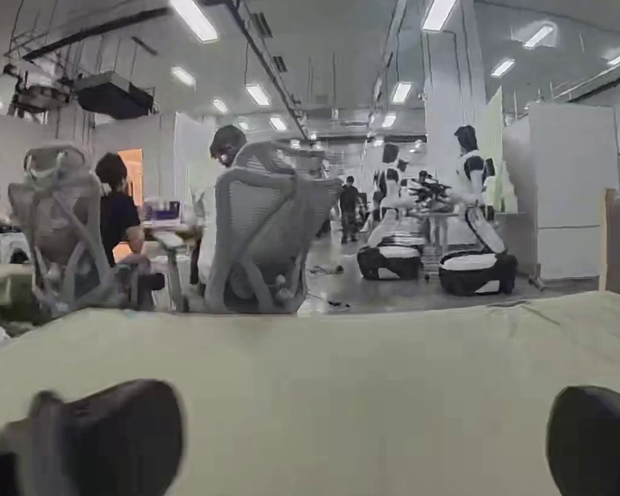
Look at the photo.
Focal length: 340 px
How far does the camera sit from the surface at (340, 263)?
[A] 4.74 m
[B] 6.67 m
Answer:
A
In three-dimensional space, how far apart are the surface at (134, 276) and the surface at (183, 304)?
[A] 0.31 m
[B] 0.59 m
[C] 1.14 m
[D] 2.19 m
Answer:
B
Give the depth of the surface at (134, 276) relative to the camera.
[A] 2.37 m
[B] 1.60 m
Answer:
B
